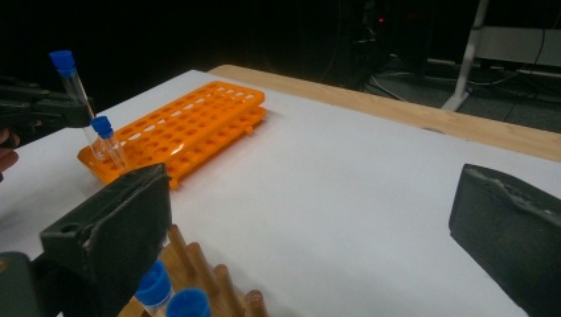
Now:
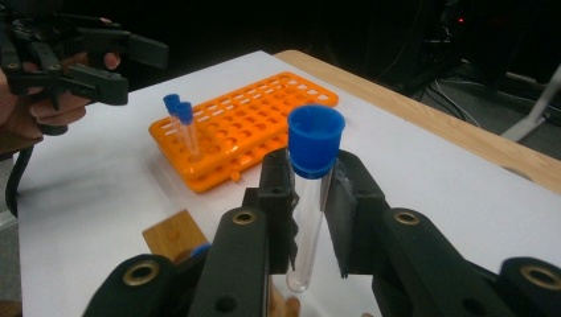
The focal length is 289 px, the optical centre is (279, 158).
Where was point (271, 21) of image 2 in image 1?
[206, 45]
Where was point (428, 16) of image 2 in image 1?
[349, 19]
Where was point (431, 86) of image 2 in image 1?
[369, 82]
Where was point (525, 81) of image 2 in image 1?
[447, 64]
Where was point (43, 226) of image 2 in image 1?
out of view
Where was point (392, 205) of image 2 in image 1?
[326, 178]
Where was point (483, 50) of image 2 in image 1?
[405, 43]
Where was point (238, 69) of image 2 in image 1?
[171, 89]
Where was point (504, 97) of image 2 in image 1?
[433, 80]
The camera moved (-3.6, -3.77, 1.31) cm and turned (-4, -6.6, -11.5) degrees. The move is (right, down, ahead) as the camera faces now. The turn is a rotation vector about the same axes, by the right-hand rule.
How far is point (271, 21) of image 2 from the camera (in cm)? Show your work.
Match in image 1: (206, 45)
Lens distortion: small
With the camera's turn undone = (206, 45) rotated by (4, 6.6, 11.5) degrees = (265, 14)
Parallax in y = 14 - 21 = -7 px, too small to triangulate
Estimated depth ≈ 138.5 cm
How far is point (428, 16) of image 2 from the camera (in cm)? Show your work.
Match in image 1: (349, 19)
Lens distortion: small
With the camera's turn undone = (349, 19) rotated by (4, 6.6, 11.5) degrees = (420, 9)
Parallax in x = 420 - 428 = -8 px, too small to triangulate
Estimated depth ≈ 137.9 cm
